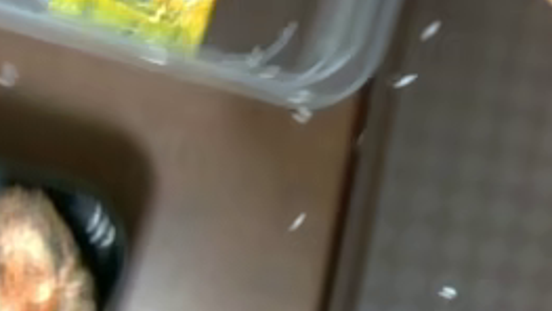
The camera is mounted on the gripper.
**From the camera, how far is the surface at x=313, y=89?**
188 millimeters.

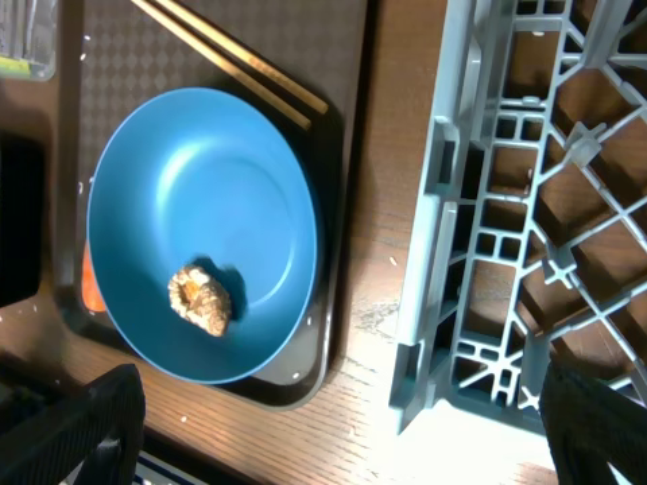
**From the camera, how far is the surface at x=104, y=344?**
426 millimeters.

